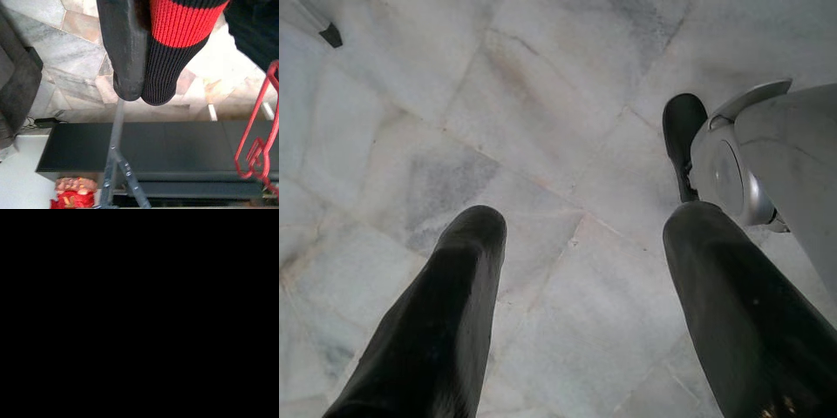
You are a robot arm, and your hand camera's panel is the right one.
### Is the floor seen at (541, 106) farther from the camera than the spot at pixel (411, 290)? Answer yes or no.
Yes.

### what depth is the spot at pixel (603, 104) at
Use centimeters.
It's 58.0 centimeters away.

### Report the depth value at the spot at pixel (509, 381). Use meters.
The depth is 0.709 meters.

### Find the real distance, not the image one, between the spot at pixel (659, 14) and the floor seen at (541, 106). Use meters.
Somewhere around 0.231 meters.

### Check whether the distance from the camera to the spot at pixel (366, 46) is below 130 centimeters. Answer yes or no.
Yes.

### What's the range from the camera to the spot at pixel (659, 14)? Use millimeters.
Close to 536 millimeters.

